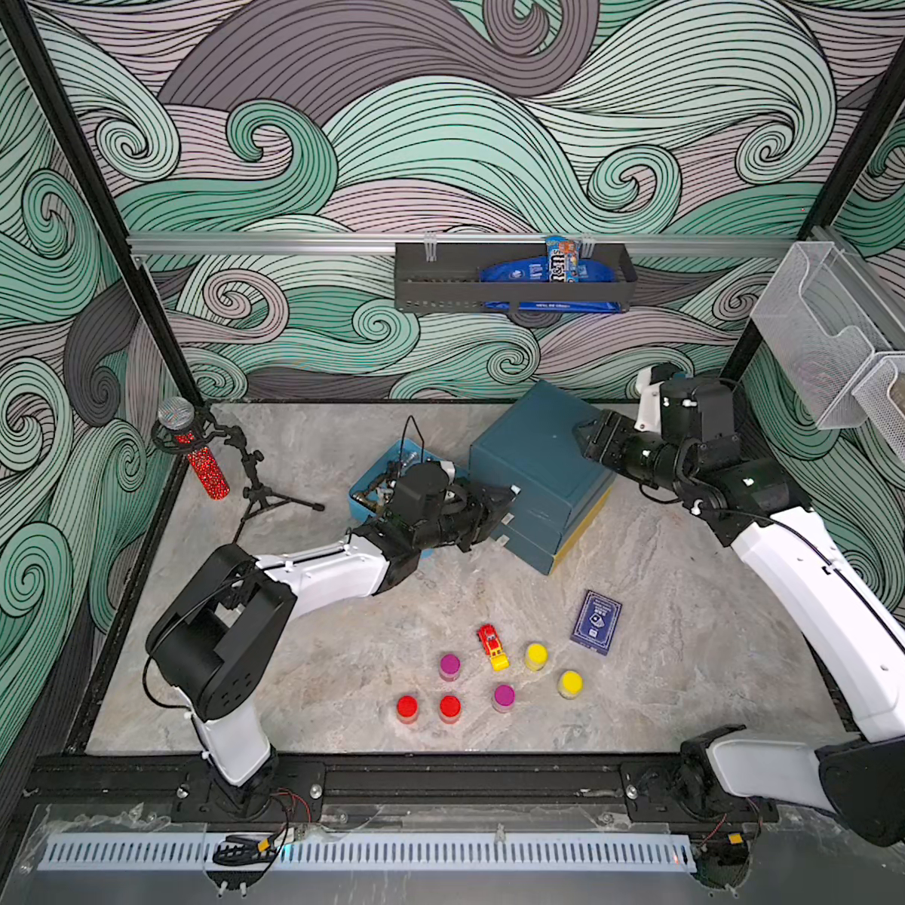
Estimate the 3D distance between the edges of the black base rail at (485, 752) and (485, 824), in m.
0.085
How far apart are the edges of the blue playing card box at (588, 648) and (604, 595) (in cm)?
9.2
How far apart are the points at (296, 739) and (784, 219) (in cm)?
116.9
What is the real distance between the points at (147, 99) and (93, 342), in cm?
38.3
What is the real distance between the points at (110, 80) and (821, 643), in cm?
110.5
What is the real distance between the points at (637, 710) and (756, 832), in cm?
18.9
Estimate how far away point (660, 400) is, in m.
0.572
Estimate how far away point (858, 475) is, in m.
0.871
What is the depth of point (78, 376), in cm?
87.9
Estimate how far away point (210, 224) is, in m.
0.966
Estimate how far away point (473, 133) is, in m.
0.849
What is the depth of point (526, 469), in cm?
83.4
